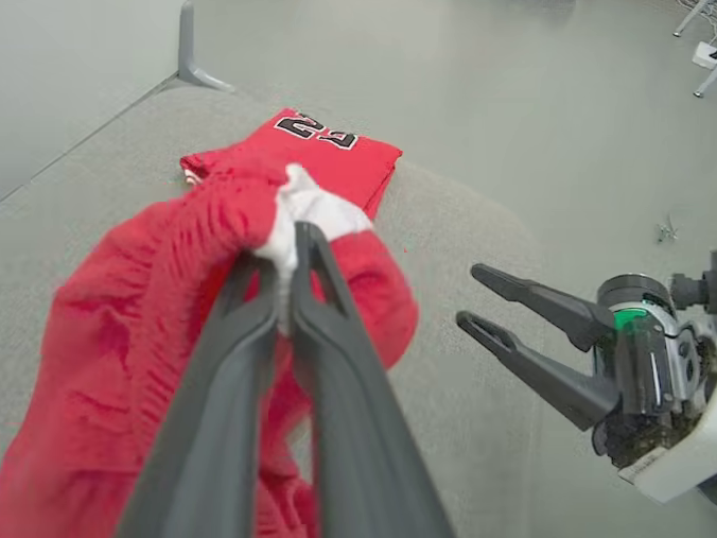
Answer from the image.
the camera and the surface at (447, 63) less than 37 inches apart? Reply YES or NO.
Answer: NO.
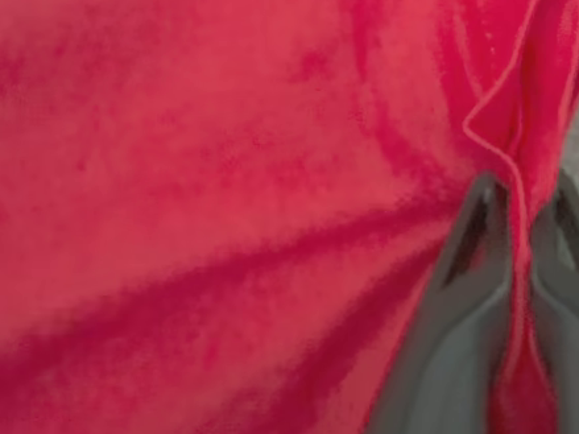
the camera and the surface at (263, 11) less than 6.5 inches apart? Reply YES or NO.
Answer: YES.
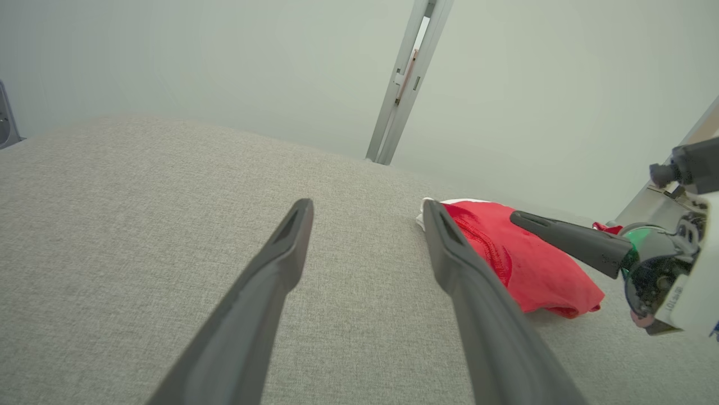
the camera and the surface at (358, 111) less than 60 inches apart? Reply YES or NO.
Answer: YES.
